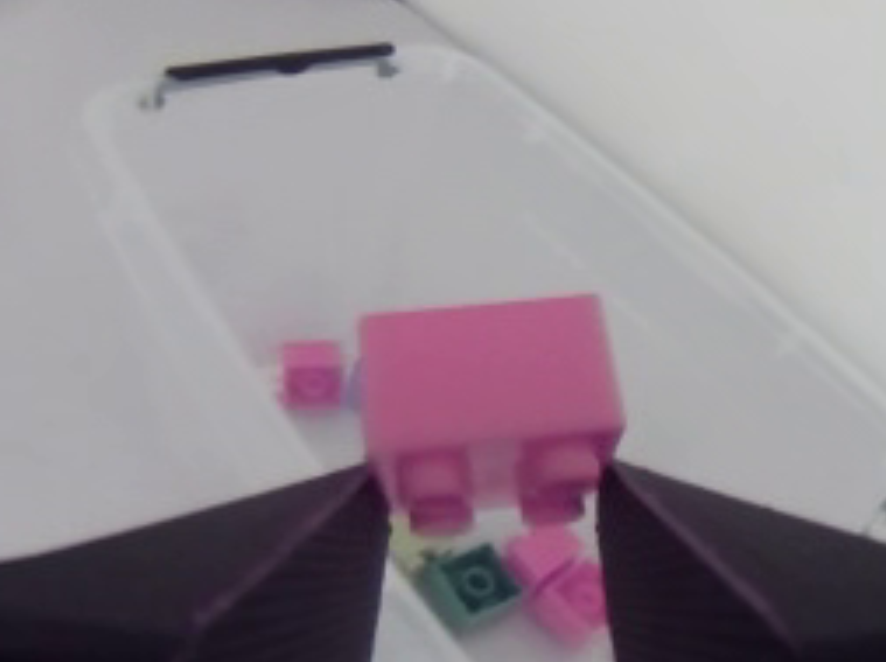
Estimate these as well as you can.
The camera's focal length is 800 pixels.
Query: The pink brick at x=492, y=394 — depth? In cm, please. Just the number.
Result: 9.3
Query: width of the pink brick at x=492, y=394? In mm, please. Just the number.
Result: 30
